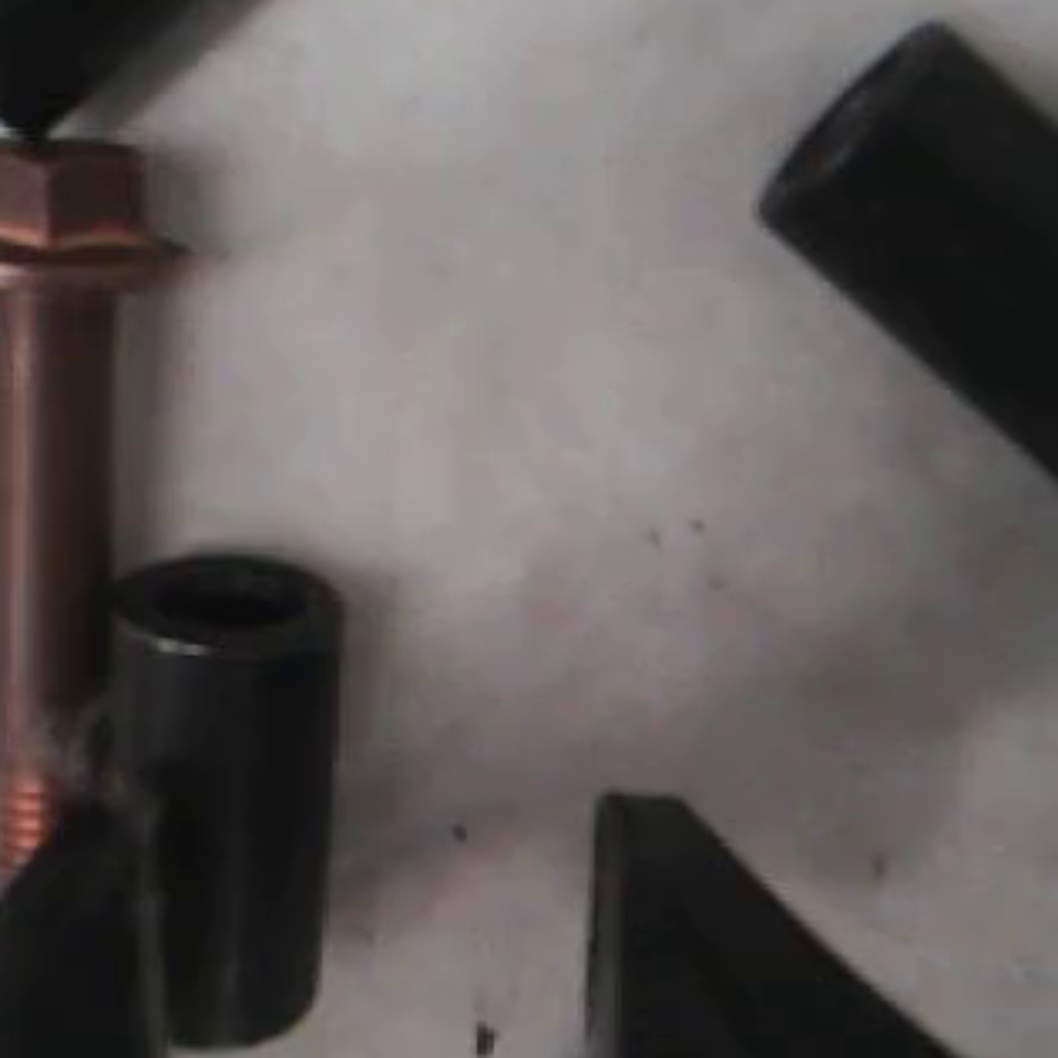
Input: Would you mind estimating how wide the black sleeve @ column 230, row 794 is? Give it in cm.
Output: My estimate is 1.4 centimetres.
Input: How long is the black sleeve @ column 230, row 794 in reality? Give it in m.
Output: Best guess, 0.037 metres.
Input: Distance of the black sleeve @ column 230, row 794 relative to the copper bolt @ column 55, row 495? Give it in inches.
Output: Looks like 1.0 inches.
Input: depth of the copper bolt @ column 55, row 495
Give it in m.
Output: The camera is 0.125 metres from the copper bolt @ column 55, row 495.
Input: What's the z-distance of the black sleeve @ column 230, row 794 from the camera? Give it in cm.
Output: 12.1 centimetres, roughly.
